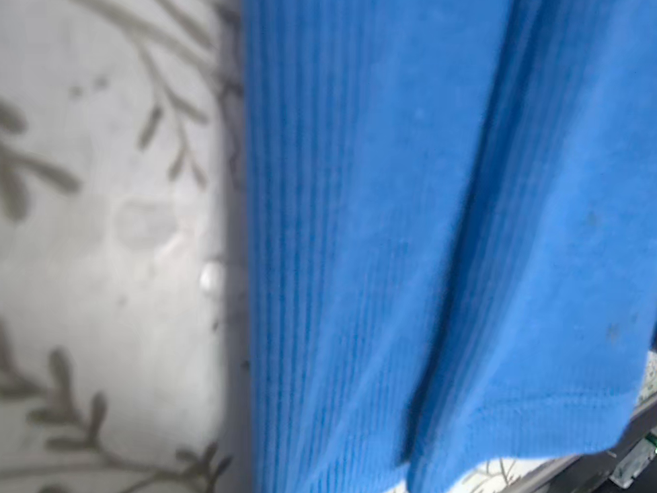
How far is the blue cloth at (428, 172) from where the picture was taken?
71 mm
The surface at (220, 54): more than 72 mm from the lens or not?
no
At what distance from the camera does the surface at (217, 113) appear?
52 mm
Distance of the surface at (364, 441) from the lens?
91 mm
Give me the depth of the surface at (447, 179).
74 mm
What's the as-the-crow-flies distance from the surface at (447, 179) to the blue cloth at (428, 172)?
5 mm
As seen in the photo, which lies farther from the camera: the surface at (524, 486) or the surface at (537, 58)?
the surface at (524, 486)
distance camera the surface at (368, 26)
58 mm
